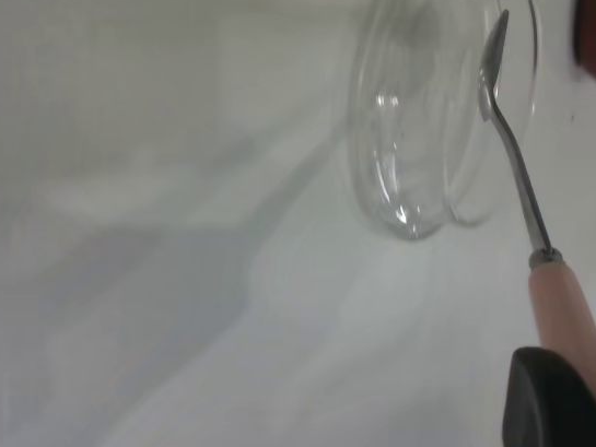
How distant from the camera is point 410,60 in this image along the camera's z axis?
8.09 inches

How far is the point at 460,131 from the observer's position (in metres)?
0.251

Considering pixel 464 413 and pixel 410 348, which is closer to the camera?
pixel 410 348

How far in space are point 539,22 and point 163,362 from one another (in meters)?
0.235

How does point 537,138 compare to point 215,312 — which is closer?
point 215,312

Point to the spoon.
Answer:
(523, 184)

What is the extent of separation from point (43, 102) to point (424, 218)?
16.0 centimetres

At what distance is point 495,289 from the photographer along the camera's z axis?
13.30 inches

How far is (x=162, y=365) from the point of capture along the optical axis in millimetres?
146

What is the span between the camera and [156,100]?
0.425ft

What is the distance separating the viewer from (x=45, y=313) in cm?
11.9

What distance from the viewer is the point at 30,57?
0.352ft

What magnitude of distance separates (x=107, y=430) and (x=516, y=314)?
0.972ft

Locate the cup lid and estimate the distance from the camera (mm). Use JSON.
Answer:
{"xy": [421, 140], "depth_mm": 224}

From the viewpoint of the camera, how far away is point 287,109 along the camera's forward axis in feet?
0.535

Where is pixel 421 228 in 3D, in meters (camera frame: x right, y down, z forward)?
(0.045, 0.002, 0.244)

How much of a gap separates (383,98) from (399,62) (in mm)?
12

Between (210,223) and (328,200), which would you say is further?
(328,200)

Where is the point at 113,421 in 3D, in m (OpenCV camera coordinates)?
(-0.037, 0.040, 0.138)
